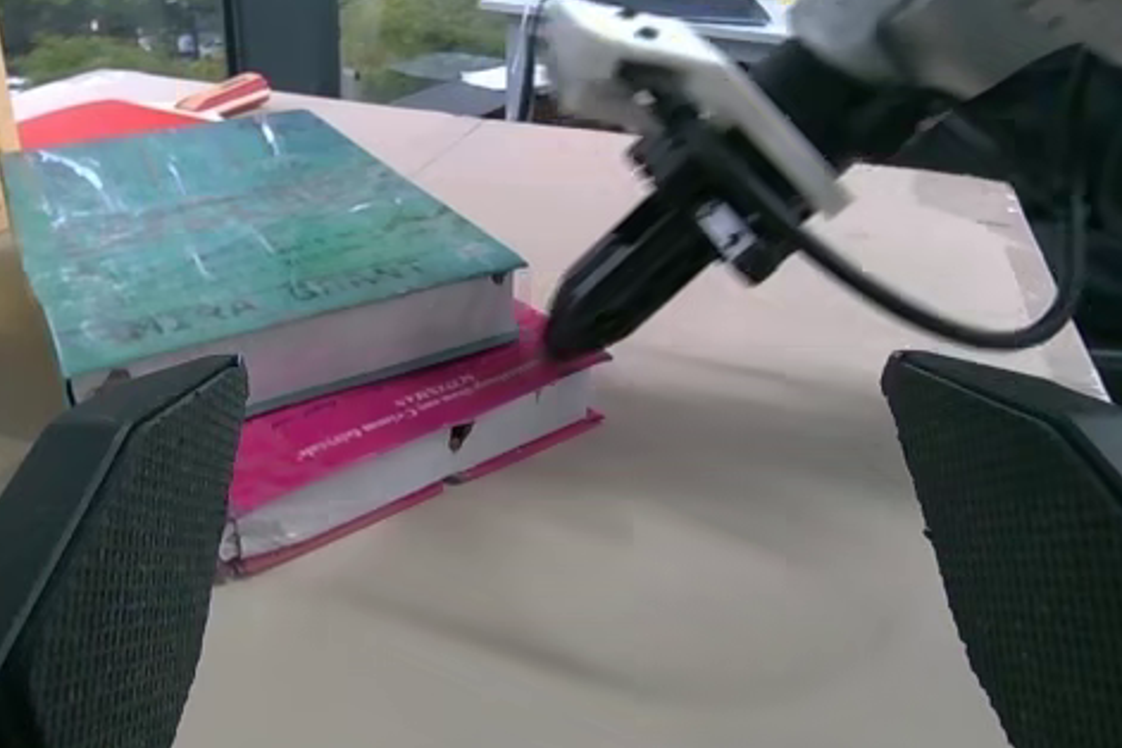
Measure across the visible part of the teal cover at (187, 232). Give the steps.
True size ≈ 16.8 cm
Edges: (25, 268), (412, 184)
Size in pixels = √((412 − 25)² + (268 − 184)²) = 396 px
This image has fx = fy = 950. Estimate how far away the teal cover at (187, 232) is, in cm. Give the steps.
Distance = focal length × true size ÷ size in pixels = 950 × 16.8 ÷ 396 = 40.3 cm
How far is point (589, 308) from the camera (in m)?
0.345
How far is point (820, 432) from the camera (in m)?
0.357
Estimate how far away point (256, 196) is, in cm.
42.5
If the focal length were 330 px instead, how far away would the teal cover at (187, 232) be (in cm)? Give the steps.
Distance = focal length × true size ÷ size in pixels = 330 × 16.8 ÷ 396 = 14.0 cm
